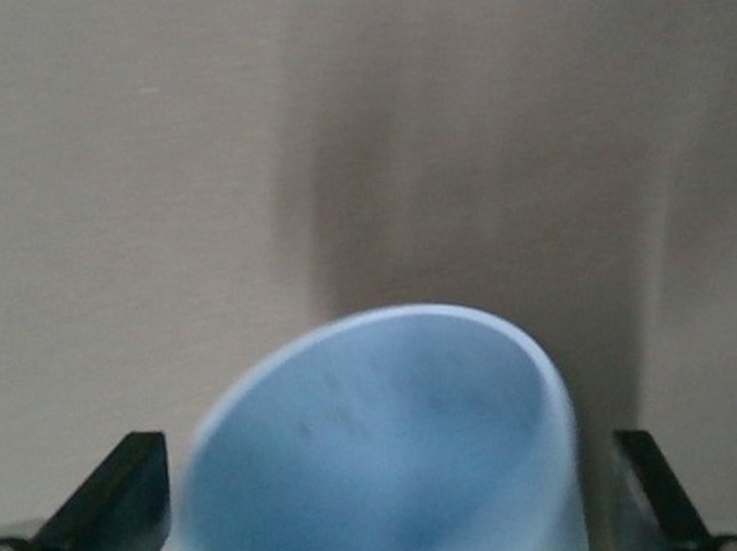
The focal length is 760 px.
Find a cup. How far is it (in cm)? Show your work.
Pixel: (377, 499)
Endpoints: (184, 479), (576, 479)
Span in pixels = 576 - 184 = 392 px
True span: about 8.8 cm
Depth = focal length * true span / span in pixels = 760 * 8.8 / 392 = 17.1 cm
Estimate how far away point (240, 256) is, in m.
0.207
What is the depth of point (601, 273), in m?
0.203
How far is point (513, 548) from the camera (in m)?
0.164
